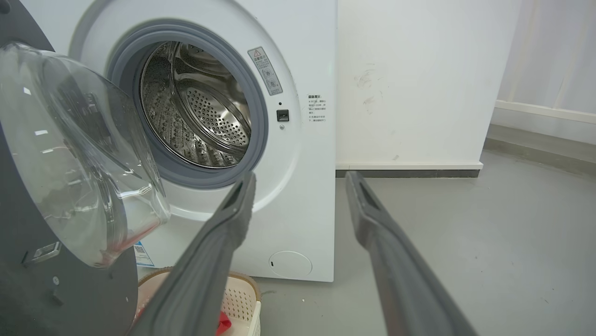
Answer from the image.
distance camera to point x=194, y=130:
86.6cm
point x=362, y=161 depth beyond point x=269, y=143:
61.8cm
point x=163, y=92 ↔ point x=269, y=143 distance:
54.7cm
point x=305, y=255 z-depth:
57.9cm
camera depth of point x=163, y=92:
77.8cm
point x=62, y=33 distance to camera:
39.4cm
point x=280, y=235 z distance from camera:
55.6cm
